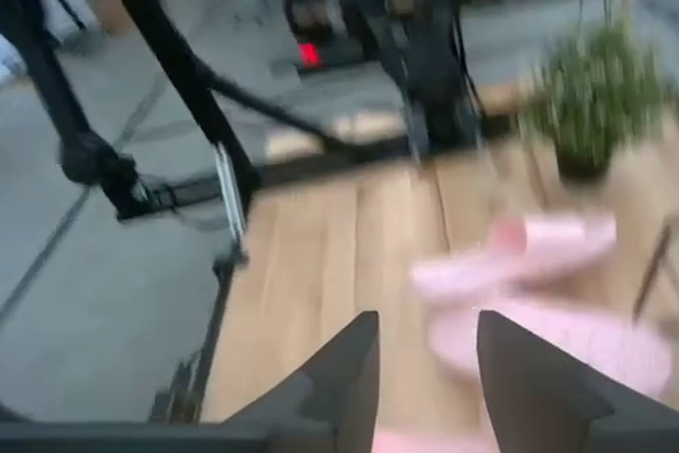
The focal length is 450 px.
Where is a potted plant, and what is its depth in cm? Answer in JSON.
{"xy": [601, 89], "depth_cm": 49.0}
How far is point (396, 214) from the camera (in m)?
0.698
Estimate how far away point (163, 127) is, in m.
3.068
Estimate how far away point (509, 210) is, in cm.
64.7
